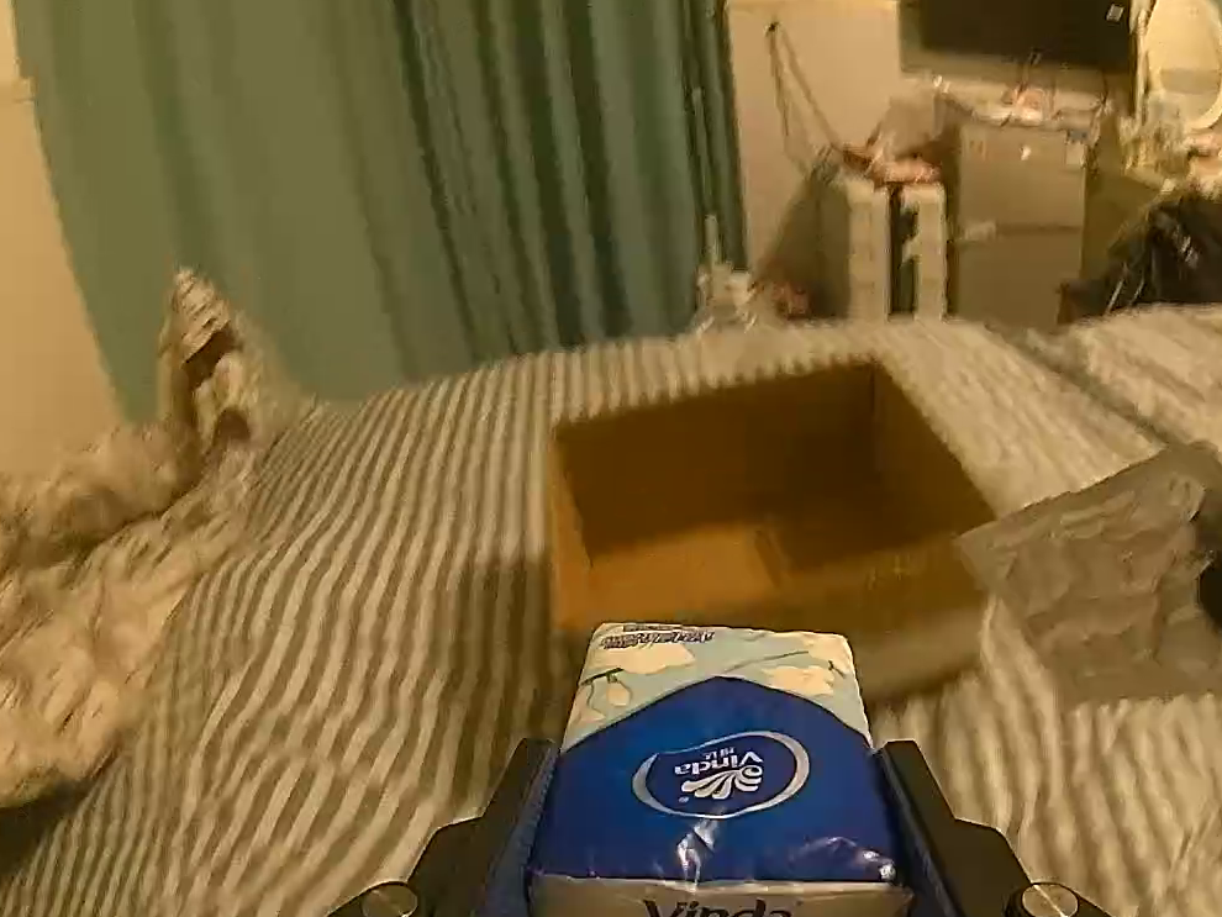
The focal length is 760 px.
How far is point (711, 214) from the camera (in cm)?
217.8
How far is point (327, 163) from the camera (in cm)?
127.7
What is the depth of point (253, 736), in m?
0.357
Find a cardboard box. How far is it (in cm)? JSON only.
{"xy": [795, 497], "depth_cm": 52.9}
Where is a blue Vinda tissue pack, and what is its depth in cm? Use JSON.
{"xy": [714, 832], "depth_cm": 9.0}
